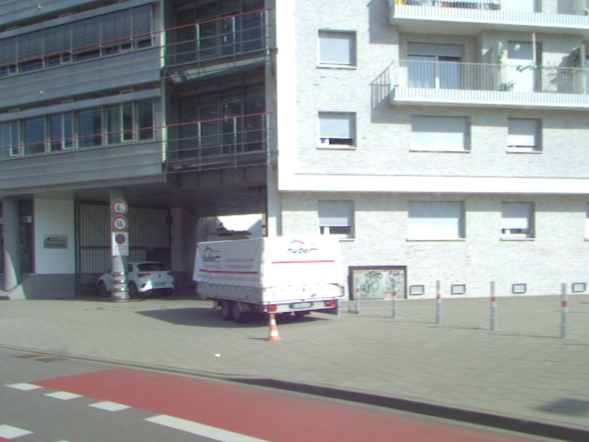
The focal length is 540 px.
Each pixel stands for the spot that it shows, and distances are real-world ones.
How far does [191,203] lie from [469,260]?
14094 mm

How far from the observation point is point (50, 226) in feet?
81.8

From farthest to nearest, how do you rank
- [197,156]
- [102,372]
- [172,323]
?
[197,156]
[172,323]
[102,372]

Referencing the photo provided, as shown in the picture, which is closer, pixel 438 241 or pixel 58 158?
pixel 438 241

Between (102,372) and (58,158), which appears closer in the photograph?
(102,372)

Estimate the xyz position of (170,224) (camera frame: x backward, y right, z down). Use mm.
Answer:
(-28440, -6428, 231)

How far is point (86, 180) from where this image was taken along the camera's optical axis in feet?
71.1

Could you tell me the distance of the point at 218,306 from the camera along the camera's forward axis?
17583 mm

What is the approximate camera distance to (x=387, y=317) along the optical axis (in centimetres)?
1342

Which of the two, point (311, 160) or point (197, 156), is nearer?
point (311, 160)

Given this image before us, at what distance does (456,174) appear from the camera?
1955 centimetres

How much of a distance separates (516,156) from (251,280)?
12.2 m

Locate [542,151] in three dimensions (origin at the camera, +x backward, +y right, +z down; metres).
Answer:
(-19.94, 9.37, -2.50)

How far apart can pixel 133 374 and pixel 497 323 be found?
7596mm

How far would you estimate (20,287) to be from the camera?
2388 cm

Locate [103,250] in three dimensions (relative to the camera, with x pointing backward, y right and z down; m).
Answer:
(-26.23, -9.12, 1.38)

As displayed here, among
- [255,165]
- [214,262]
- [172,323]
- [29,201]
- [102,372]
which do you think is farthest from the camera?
[29,201]

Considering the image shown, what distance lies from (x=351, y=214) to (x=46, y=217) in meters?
14.1

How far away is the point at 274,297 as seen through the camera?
1229cm

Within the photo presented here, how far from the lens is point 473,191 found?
64.0 feet

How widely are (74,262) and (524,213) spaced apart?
65.1ft

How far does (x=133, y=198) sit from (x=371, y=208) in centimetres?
1185

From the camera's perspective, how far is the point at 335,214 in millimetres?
19824
